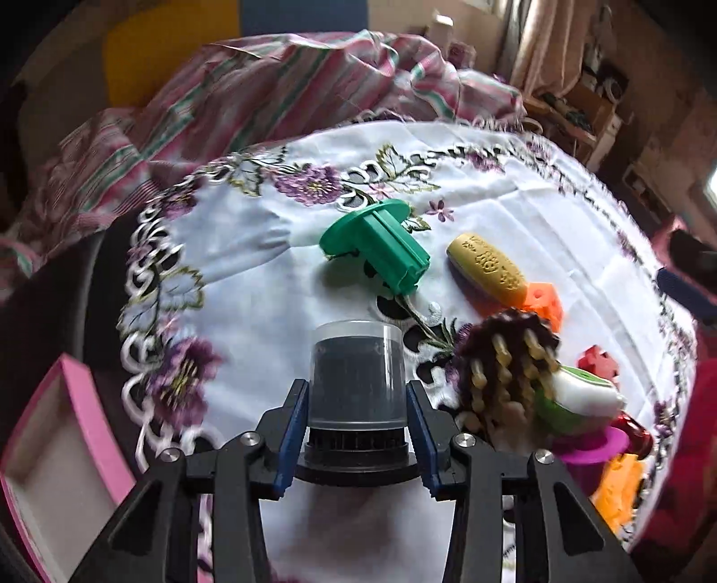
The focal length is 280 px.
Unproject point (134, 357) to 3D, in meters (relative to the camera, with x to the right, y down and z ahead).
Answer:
(-0.152, 0.030, 0.142)

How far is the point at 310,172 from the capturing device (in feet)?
0.805

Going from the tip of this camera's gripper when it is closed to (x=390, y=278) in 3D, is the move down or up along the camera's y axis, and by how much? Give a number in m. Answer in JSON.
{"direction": "up", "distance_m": 0.057}

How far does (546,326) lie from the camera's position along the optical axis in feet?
0.398

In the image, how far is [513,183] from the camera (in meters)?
0.281

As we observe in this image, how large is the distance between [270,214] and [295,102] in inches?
10.89

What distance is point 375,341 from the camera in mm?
110

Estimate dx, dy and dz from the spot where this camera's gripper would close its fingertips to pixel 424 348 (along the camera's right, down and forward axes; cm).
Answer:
(4.3, -1.3, 3.8)

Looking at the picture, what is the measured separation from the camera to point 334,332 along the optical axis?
0.386ft

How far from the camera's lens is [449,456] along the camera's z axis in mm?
70

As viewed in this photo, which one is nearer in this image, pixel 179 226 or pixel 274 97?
pixel 179 226

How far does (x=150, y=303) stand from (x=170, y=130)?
0.390m

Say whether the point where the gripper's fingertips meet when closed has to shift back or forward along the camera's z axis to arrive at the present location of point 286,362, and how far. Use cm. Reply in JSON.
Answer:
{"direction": "forward", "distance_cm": 2.5}

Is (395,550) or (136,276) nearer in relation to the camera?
(395,550)

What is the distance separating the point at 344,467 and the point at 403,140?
0.349 metres

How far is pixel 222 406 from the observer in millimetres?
138

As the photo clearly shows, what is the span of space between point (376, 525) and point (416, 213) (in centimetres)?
23.6

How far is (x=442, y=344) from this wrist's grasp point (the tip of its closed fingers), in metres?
0.070

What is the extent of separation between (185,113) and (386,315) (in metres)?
0.505

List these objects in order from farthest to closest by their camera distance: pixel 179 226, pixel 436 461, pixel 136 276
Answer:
1. pixel 179 226
2. pixel 136 276
3. pixel 436 461

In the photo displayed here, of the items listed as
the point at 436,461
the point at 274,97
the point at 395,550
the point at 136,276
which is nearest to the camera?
the point at 436,461

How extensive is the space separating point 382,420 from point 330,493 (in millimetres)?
66

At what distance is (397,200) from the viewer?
191mm

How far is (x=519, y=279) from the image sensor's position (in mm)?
174

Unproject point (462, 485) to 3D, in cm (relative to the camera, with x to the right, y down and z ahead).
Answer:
(2.9, 4.7, 6.1)

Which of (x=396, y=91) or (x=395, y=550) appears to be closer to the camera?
(x=395, y=550)

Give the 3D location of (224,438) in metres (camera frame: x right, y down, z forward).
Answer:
(-0.073, 0.069, 0.129)
